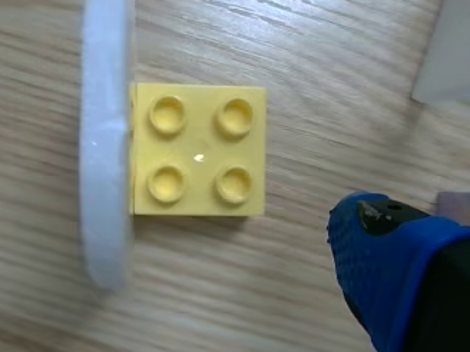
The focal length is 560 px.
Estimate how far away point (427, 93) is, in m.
0.16
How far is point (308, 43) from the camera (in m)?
0.16
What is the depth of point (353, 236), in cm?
11.6
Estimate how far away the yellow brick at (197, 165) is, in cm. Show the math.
Actual size ~ 3.3 cm
Edge pixels: (197, 215), (199, 85)
Size in the image = sqrt((199 - 197)**2 + (215 - 85)**2) = 130 px
Distance from the camera = focal length * actual size / size in the image = 560 * 3.3 / 130 = 14.2 cm
